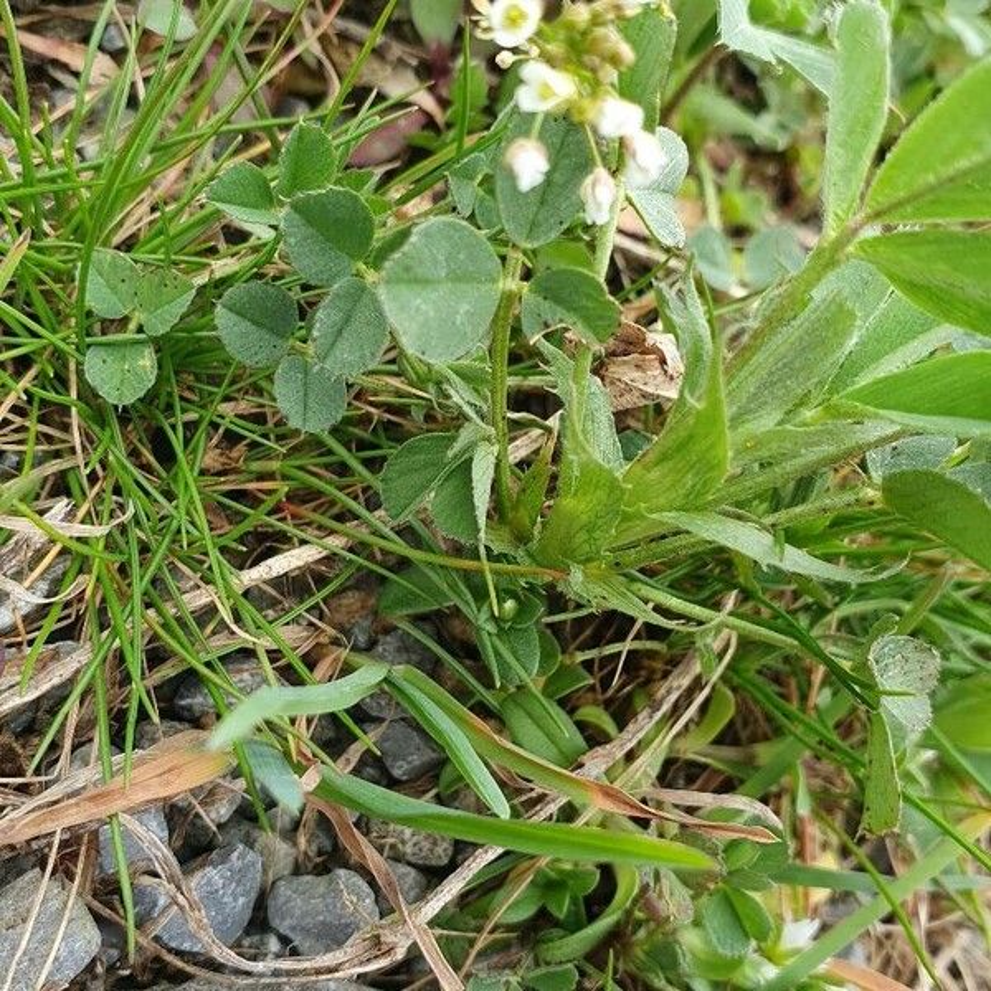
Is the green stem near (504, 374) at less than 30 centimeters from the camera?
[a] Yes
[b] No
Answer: [a]
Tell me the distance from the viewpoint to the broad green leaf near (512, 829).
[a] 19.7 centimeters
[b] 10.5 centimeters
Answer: [a]
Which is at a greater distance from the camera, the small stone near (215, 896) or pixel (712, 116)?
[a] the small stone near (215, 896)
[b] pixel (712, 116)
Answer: [b]
